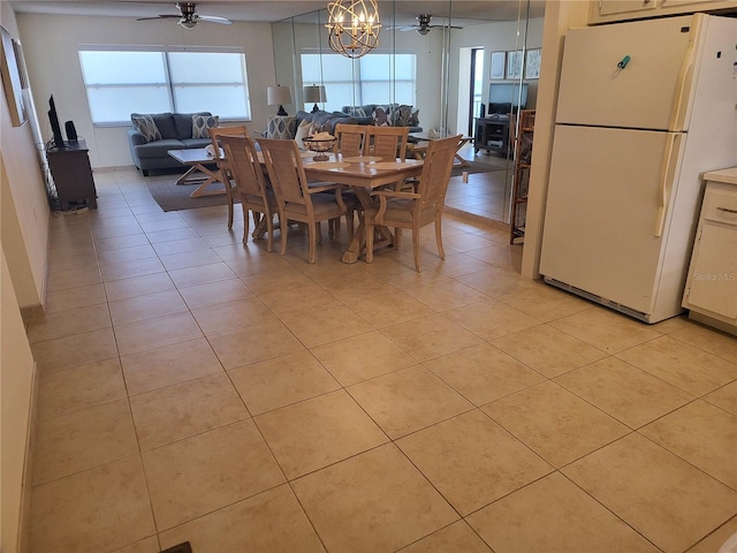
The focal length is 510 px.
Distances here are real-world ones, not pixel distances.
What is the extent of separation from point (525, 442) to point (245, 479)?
104cm

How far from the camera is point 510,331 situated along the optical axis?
280 centimetres

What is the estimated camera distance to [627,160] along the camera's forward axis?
2.67 metres

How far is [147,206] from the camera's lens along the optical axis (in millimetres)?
5867

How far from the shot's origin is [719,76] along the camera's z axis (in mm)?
2422

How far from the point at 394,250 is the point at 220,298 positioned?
5.06 ft

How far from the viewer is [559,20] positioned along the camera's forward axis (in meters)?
2.89

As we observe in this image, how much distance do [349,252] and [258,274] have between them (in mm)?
723

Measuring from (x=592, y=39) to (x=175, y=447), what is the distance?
9.26 feet

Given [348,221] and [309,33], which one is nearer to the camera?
[348,221]

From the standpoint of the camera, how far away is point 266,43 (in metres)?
9.34

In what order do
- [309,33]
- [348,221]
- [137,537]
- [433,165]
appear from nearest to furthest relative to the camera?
[137,537] → [433,165] → [348,221] → [309,33]

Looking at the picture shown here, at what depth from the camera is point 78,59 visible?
7965 millimetres

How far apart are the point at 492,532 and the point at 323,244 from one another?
10.3 feet

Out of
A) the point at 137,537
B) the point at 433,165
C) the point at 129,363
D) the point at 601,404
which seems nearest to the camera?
the point at 137,537

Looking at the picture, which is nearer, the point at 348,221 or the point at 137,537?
the point at 137,537

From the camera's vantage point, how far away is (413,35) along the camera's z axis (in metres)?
5.97

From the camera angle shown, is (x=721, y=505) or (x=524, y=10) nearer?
(x=721, y=505)

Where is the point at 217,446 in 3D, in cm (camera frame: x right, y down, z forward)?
(-58, 65, 195)

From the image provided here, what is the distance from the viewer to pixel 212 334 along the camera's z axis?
2.83 m

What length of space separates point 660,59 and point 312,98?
250 inches

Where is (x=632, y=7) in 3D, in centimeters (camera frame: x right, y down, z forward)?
(138, -140, 265)

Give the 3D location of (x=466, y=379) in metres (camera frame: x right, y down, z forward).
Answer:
(0.46, 0.48, 2.35)
